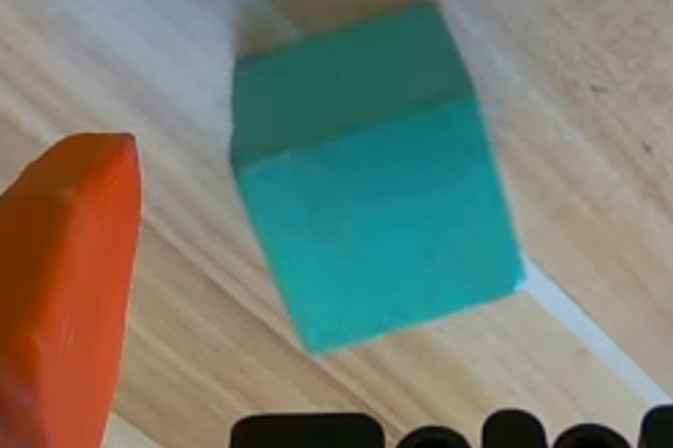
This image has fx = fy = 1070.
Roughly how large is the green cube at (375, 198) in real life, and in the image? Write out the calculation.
Real size ≈ 5.6 cm
Edge pixels: (323, 32), (415, 325)
Size in pixels = √((415 − 323)² + (325 − 32)²) = 307 px
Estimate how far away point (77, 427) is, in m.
0.112
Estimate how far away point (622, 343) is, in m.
0.242
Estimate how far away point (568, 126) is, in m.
0.216
